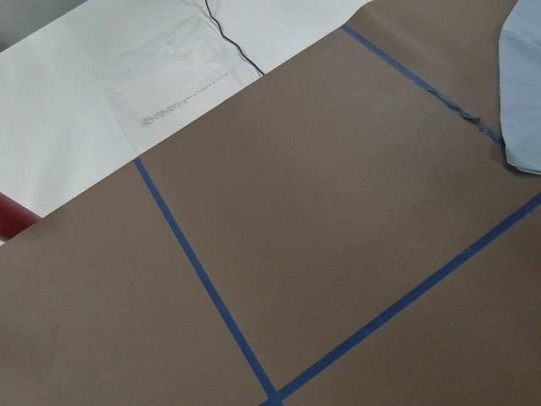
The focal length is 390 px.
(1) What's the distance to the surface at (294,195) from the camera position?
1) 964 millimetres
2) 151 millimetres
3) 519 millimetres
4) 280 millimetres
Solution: 3
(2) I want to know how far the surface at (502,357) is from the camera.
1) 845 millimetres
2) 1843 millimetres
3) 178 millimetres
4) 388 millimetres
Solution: 4
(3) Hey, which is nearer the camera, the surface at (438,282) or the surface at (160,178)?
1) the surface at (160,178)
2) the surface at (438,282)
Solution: 2
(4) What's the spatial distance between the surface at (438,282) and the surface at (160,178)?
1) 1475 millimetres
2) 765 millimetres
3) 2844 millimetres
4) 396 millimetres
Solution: 4
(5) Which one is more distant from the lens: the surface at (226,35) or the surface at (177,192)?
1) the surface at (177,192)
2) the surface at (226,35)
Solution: 2
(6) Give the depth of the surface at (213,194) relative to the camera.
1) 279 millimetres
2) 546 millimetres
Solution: 2
